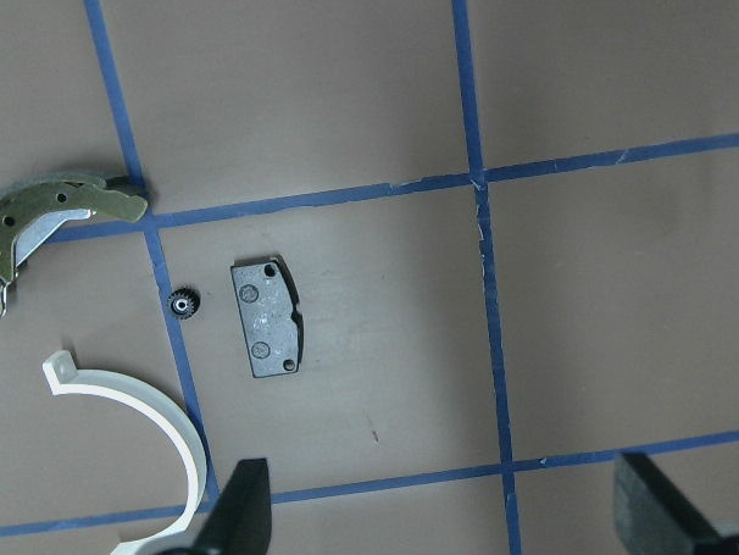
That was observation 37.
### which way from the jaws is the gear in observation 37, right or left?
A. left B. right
A.

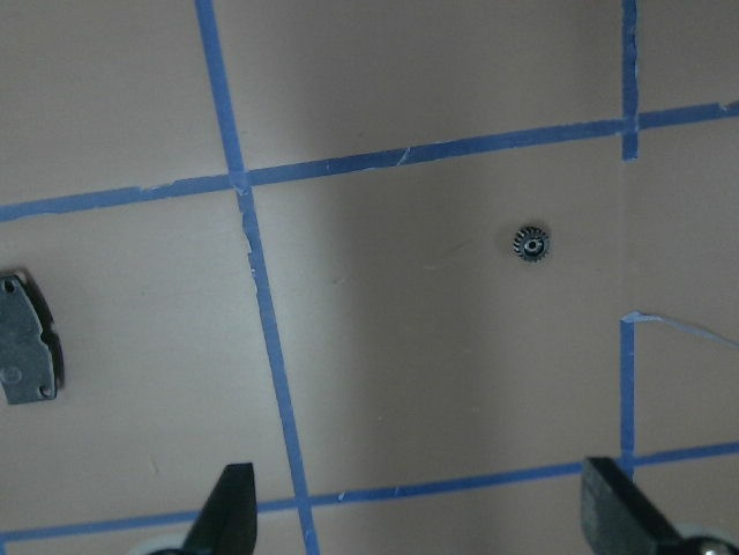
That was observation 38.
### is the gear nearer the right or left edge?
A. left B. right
B.

